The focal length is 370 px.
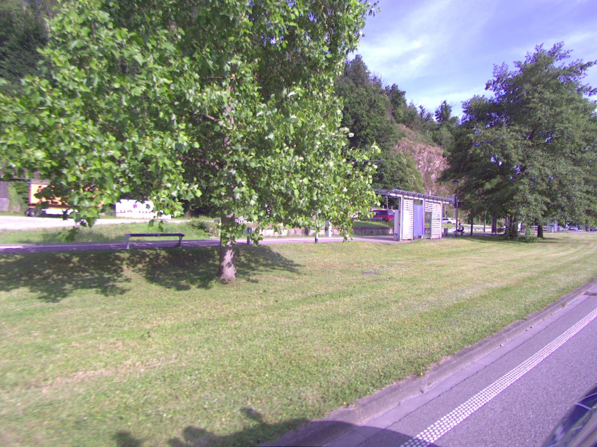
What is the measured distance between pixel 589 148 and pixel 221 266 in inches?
1291

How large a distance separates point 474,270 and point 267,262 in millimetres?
6462

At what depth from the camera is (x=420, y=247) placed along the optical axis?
61.8 ft

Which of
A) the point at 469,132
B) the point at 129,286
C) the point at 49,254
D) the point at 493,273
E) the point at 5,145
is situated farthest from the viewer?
the point at 469,132

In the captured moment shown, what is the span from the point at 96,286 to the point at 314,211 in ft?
16.7

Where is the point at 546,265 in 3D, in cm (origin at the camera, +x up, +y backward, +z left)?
(-132, -1251, -819)

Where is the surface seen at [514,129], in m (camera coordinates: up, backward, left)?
(6.05, -25.15, -14.45)

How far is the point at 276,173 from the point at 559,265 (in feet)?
34.0

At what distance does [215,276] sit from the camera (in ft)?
28.9

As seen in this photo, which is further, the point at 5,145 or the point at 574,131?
the point at 574,131

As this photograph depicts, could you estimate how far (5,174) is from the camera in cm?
633

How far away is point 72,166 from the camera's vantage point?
16.4 ft

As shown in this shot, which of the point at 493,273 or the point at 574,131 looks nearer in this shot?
the point at 493,273

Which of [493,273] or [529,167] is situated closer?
[493,273]

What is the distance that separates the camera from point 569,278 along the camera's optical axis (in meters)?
9.34

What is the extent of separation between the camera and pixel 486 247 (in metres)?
21.6

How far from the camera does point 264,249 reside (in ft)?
45.8

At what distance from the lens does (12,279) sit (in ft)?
25.4

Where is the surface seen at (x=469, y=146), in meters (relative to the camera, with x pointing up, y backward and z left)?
(6.41, -32.11, -14.66)

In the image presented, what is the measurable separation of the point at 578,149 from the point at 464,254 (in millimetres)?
20507

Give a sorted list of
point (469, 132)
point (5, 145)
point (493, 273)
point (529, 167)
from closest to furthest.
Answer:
point (5, 145)
point (493, 273)
point (529, 167)
point (469, 132)

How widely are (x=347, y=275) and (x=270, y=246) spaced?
4552mm

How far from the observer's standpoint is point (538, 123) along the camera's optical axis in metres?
28.5
